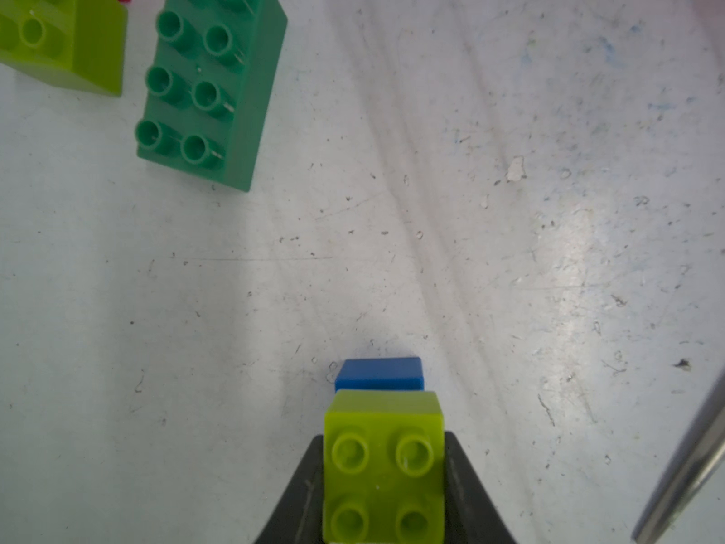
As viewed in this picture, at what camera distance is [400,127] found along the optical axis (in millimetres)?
110

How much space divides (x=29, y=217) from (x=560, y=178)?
0.200 meters

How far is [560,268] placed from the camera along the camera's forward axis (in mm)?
109

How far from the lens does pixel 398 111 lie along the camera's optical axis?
0.110 meters

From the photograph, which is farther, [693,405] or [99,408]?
[99,408]

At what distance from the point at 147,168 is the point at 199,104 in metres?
0.040

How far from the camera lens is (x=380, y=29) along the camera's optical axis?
108 millimetres

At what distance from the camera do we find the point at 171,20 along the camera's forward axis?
0.098 meters

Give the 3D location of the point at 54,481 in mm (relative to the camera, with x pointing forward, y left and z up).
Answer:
(136, 128, -82)

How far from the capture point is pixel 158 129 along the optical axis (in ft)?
0.340

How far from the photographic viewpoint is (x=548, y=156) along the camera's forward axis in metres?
0.106

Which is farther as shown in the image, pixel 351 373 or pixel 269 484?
pixel 269 484

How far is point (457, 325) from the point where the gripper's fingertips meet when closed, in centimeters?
4.8

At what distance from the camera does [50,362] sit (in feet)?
0.430

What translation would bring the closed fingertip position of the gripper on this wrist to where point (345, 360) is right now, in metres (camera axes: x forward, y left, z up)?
(0.022, 0.012, 0.019)

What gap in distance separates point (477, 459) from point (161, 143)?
154 mm

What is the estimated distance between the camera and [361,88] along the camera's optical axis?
0.362ft

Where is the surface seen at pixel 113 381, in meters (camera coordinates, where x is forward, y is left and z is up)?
(0.129, 0.100, -0.041)

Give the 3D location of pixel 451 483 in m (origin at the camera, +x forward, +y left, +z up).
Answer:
(0.071, -0.021, -0.047)

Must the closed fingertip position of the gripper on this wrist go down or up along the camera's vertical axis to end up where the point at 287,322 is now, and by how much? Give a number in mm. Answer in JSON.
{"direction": "up", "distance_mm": 33}

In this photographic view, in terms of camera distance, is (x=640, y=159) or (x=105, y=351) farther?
(x=105, y=351)

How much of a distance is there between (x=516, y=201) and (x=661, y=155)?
53 millimetres

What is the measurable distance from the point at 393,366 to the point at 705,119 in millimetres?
137

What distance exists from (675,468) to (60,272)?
0.822 feet

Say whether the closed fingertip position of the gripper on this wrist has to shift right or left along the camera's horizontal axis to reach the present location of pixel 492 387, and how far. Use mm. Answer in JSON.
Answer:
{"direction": "right", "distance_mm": 44}
